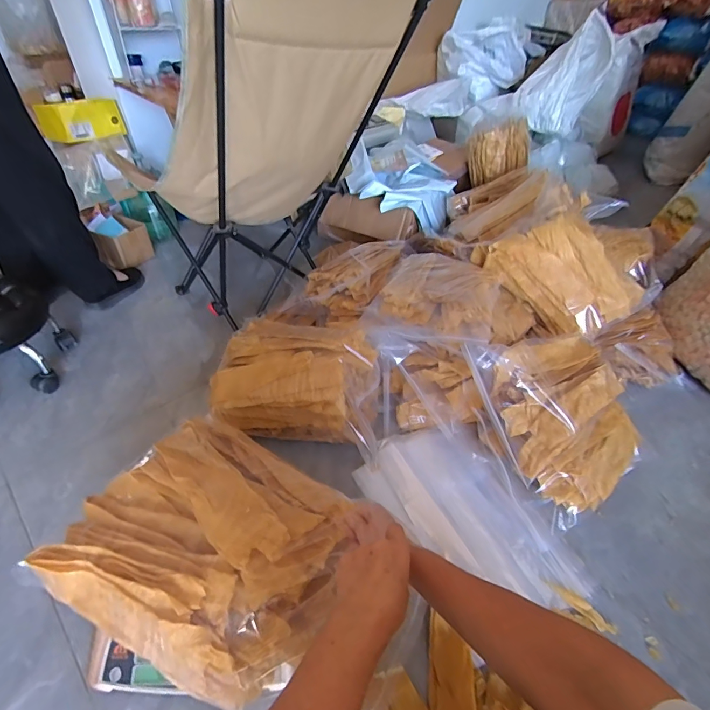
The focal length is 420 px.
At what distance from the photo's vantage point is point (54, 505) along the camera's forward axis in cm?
86.4

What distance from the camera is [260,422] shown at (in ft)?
3.029

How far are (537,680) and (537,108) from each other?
95.21 inches

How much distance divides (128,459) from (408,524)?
64.5 centimetres

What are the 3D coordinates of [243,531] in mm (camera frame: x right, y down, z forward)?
(-143, 228, 520)

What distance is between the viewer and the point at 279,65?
0.822m

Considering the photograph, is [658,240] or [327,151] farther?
[658,240]

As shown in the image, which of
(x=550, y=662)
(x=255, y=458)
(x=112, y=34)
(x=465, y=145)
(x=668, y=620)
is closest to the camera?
(x=550, y=662)

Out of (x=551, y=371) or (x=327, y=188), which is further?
(x=327, y=188)

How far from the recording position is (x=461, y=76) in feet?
7.769

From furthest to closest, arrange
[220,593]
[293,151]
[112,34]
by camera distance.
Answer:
[112,34] > [293,151] > [220,593]

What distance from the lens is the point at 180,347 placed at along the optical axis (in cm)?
127.1

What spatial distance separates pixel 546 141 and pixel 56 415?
2.416 meters

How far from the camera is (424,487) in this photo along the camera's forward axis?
0.886 meters

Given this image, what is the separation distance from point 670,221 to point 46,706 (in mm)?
2066

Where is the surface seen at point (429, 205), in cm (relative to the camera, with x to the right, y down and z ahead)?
(27.1, -54.1, 157.1)

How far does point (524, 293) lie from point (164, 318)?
45.27 inches

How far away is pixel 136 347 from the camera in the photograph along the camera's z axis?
1.240 m

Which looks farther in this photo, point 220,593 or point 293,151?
point 293,151

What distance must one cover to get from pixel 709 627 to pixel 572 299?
2.519 feet

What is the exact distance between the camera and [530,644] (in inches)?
12.48

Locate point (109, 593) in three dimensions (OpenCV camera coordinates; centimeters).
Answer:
(-32.9, 32.1, 53.8)

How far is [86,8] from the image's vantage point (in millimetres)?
1431
